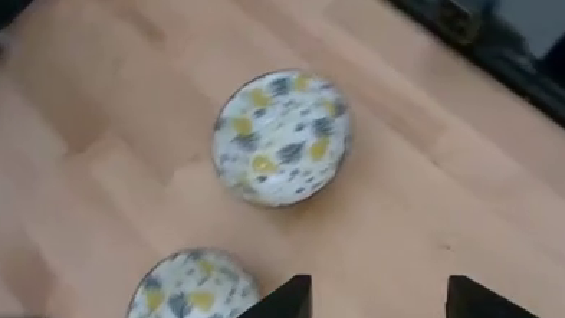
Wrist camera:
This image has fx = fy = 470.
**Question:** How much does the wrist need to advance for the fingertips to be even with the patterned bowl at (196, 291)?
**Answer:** About 273 millimeters.

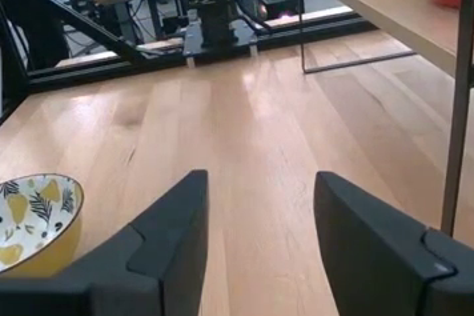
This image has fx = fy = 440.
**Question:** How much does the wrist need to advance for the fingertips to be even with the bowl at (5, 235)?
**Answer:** About 214 millimeters.

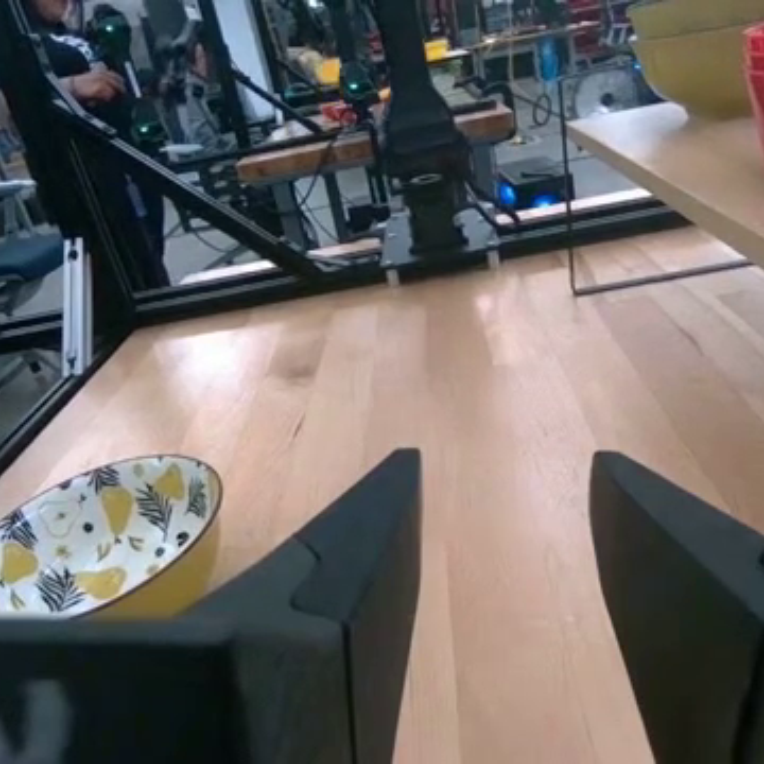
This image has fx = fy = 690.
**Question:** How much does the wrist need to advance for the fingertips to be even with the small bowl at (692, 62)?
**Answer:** About 378 millimeters.

